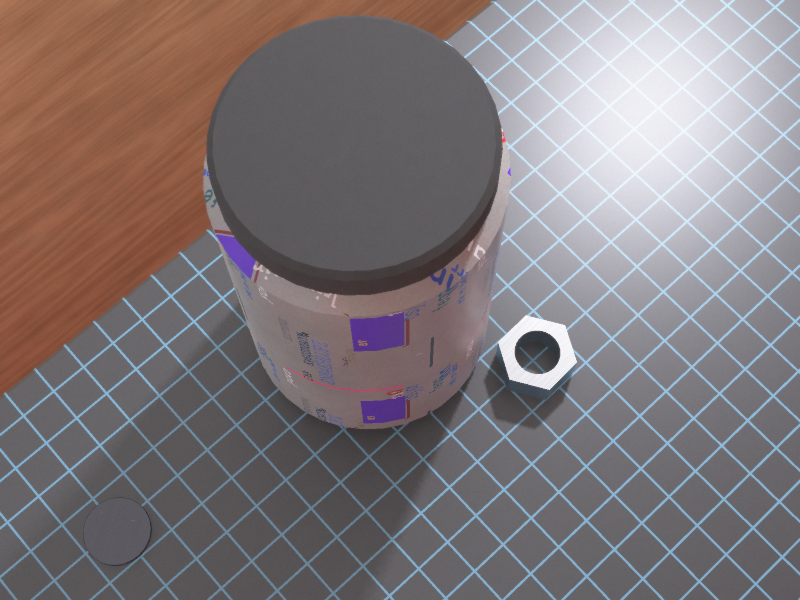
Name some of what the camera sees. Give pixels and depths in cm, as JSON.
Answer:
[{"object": "coin", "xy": [117, 531], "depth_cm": 46.3}, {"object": "jar", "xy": [360, 214], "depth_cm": 34.5}]

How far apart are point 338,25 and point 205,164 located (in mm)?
55

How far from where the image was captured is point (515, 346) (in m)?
0.48

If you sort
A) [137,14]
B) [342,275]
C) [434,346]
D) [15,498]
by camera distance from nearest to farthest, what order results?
[342,275]
[434,346]
[15,498]
[137,14]

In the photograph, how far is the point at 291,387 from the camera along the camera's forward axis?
45.2 centimetres

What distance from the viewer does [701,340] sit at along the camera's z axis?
48.8 centimetres

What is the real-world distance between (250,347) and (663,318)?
0.516 ft

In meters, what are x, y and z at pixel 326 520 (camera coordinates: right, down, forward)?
(-0.026, 0.079, 0.466)

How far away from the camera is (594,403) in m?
0.48

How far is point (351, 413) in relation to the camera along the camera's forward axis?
1.484 feet

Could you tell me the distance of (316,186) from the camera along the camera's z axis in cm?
34.8

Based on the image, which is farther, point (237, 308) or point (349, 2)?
point (349, 2)

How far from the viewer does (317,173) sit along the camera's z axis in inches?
13.76

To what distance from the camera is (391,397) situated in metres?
0.44

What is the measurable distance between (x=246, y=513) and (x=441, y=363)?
99mm

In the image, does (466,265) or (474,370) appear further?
(474,370)

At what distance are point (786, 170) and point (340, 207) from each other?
0.24 meters

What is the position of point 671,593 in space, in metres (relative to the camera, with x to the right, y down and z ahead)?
(0.096, 0.104, 0.456)
